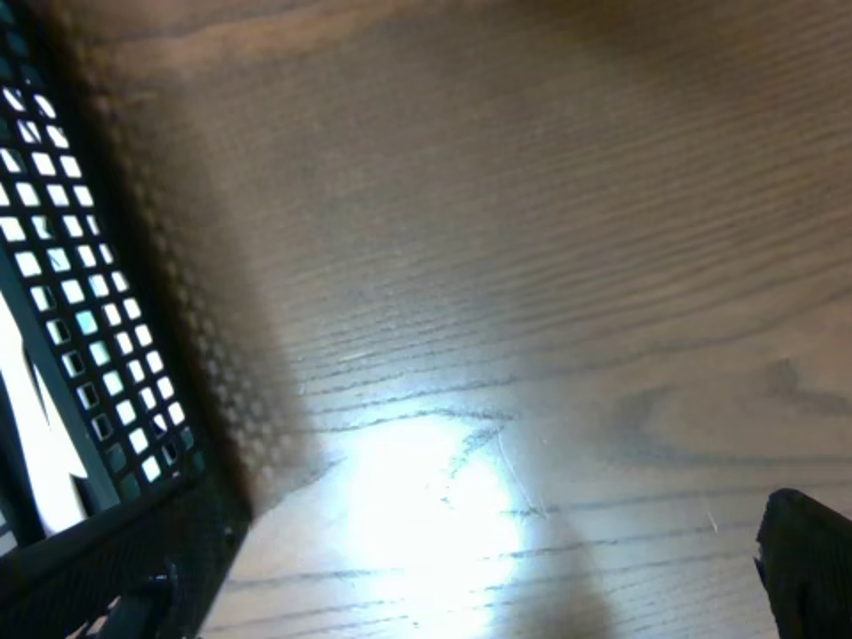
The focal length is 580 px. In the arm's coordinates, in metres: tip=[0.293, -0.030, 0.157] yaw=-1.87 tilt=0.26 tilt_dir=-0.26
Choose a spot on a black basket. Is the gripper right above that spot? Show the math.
Black basket: at (18, 183)
Where the gripper would land: (491, 329)
Offset right in the picture ≈ -0.165 m
Offset up in the picture ≈ 0.062 m
Picture right, in the arm's axes = (cos(yaw), sin(yaw)) = (cos(-1.87), sin(-1.87)) = (-0.295, -0.956)
Picture up, in the arm's axes = (-sin(yaw), cos(yaw)) = (0.956, -0.295)
Move = offset right × picture right + offset up × picture up = -0.165 × (-0.295, -0.956) + 0.062 × (0.956, -0.295) = (0.108, 0.139) m
Target = tip + move = (0.293, -0.030) + (0.108, 0.139) = (0.401, 0.109) m
Distance to move = √(0.108² + 0.139²) = 0.176 m
Lined up (within 0.02 m)? 0.176 ≥ 0.02, so no
